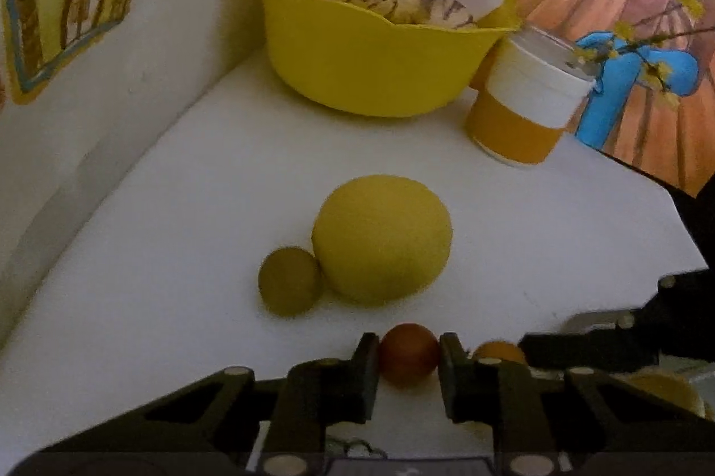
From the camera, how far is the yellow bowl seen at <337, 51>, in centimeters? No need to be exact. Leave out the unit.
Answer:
23
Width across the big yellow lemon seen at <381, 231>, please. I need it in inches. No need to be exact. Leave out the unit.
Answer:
2
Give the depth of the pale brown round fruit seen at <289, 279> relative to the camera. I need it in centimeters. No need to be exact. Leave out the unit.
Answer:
16
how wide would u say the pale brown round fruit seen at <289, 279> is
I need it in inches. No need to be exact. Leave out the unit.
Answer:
1
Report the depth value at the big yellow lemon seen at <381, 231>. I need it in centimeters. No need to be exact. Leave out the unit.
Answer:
16
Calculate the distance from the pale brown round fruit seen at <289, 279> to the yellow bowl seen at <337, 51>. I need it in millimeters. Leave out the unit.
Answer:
149
